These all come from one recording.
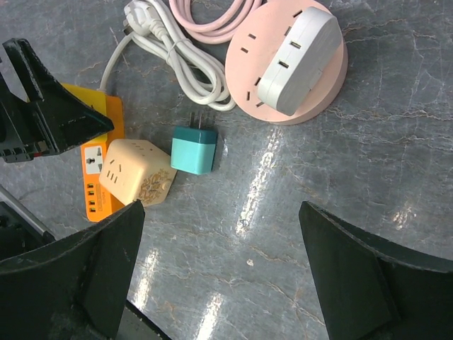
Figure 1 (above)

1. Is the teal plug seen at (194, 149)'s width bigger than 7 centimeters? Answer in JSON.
{"result": false}
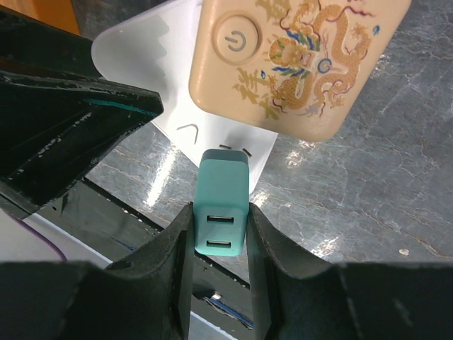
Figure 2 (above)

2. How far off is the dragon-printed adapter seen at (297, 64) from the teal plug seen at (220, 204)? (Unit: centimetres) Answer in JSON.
{"result_cm": 6.8}
